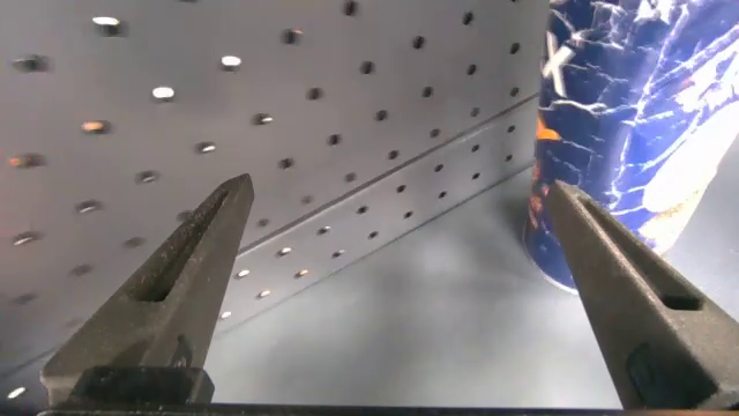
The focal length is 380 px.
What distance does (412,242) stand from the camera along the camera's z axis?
227mm

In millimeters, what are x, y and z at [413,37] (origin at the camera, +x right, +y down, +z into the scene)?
(18, -70, 150)

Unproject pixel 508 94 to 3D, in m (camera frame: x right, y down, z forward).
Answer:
(0.071, -0.060, 0.191)

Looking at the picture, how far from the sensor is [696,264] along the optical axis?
0.186 metres

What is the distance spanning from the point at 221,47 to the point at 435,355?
0.530 ft

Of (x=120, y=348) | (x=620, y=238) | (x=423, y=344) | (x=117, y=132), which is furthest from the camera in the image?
(x=423, y=344)

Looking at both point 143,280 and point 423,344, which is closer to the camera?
point 143,280

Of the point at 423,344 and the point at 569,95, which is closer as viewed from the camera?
the point at 569,95

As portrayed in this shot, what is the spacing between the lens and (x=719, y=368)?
66 millimetres

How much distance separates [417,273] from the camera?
215 millimetres

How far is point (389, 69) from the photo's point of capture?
0.155 metres

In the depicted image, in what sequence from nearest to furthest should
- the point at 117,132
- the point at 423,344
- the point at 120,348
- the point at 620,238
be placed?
the point at 120,348
the point at 620,238
the point at 117,132
the point at 423,344

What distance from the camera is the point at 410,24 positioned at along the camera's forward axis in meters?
0.146

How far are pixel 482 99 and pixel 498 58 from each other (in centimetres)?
2.0

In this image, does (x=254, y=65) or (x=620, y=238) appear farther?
(x=254, y=65)

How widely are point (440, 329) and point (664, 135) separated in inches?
4.97

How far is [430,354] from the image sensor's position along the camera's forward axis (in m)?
0.187

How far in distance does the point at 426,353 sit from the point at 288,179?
10.8 centimetres

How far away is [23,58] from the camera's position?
0.337 ft

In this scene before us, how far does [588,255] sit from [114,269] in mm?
179

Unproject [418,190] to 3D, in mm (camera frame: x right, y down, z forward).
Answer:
(27, -12, 210)

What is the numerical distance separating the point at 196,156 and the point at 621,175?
16.0cm

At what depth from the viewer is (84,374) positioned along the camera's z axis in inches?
2.48
